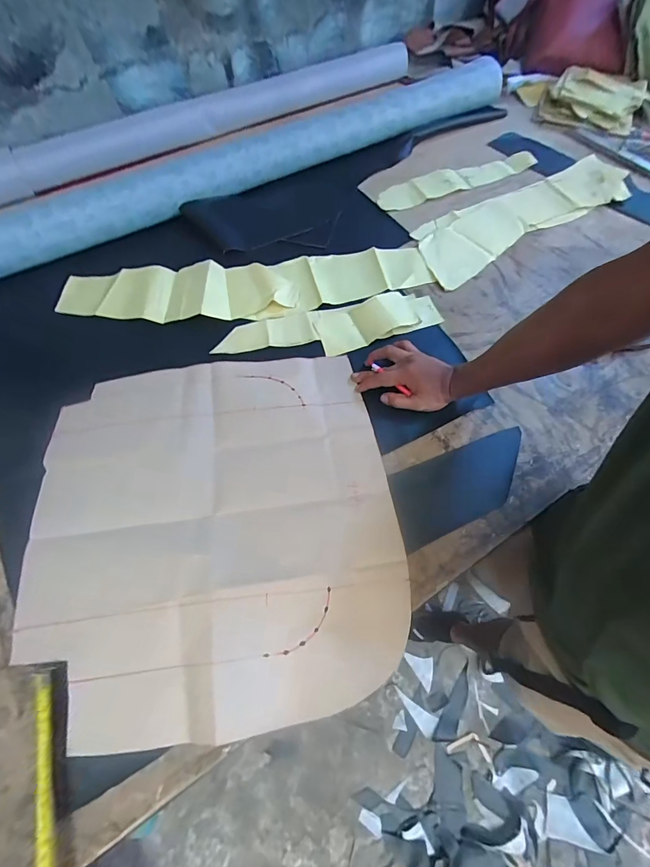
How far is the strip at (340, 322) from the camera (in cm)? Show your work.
Opposite edges: (211, 354), (435, 305)
Real size: about 41.3 cm
Apparent size = sqrt((435 - 211)^2 + (354 - 305)^2) = 229 px
Focal length: about 380 px
Distance from the camera = focal length * real size / apparent size = 380 * 41.3 / 229 = 68.5 cm
